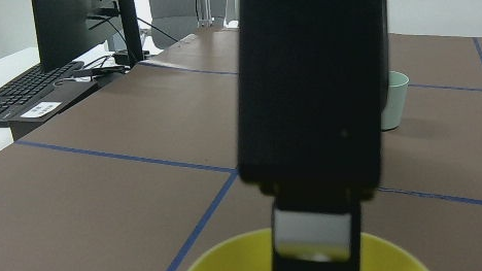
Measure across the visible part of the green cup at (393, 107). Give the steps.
Actual size ≈ 9.8 cm
Edges: (389, 129), (400, 72)
Apparent size = √((400 - 389)² + (129 - 72)²) = 58 px
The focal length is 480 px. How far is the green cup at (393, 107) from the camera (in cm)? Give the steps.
Distance = focal length · actual size / apparent size = 480 · 9.8 / 58 = 81.1 cm
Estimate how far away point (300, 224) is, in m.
0.13
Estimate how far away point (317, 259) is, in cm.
13.9
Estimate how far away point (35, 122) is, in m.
0.95
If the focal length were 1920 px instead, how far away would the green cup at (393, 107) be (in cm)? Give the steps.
Distance = focal length · actual size / apparent size = 1920 · 9.8 / 58 = 324.4 cm
